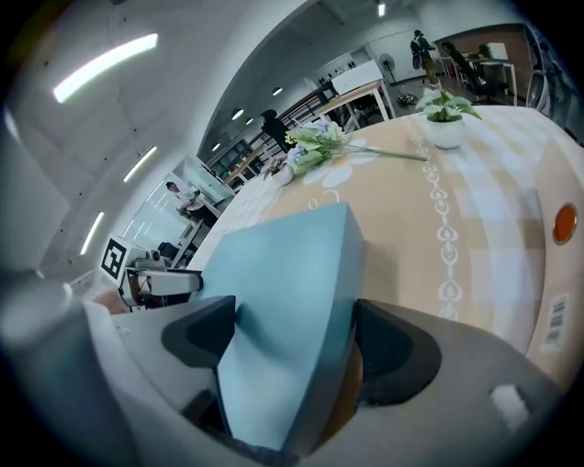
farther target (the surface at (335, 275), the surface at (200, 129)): the surface at (200, 129)
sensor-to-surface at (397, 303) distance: 8.9 centimetres
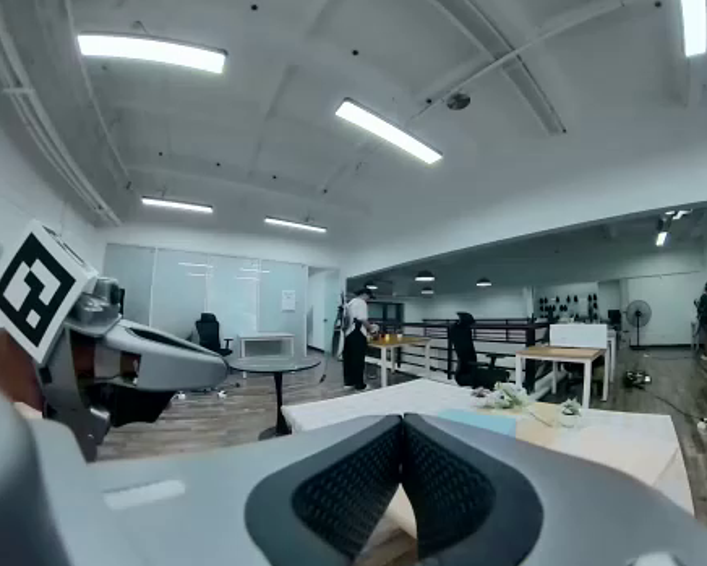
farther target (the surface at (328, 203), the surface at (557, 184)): the surface at (328, 203)
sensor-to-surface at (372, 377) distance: 419.7 centimetres
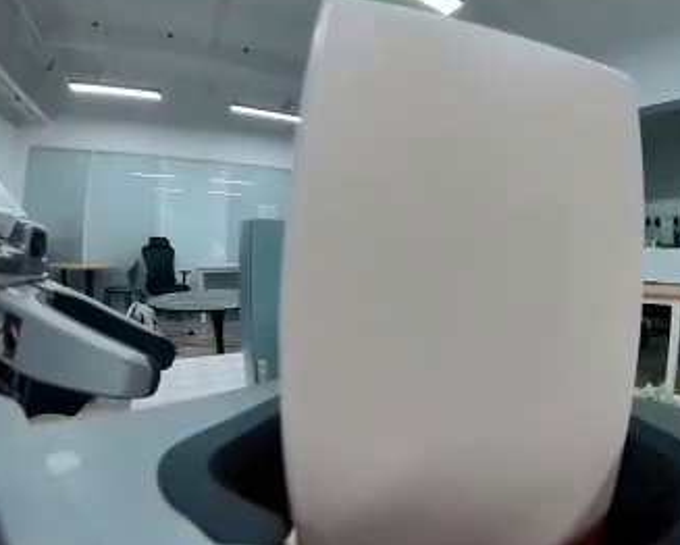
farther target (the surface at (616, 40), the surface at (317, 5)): the surface at (317, 5)
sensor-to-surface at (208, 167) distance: 503.7 centimetres
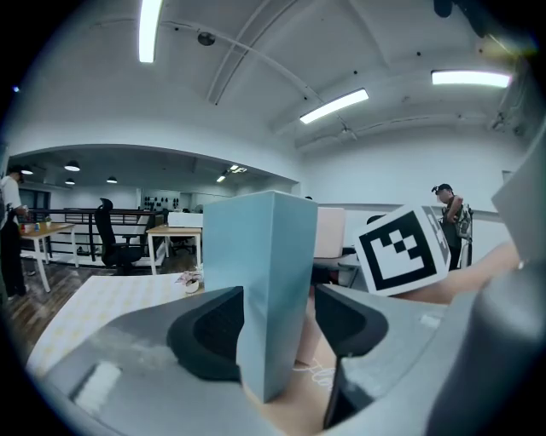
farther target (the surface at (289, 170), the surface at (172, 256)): the surface at (289, 170)
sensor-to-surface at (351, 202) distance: 266.3 centimetres
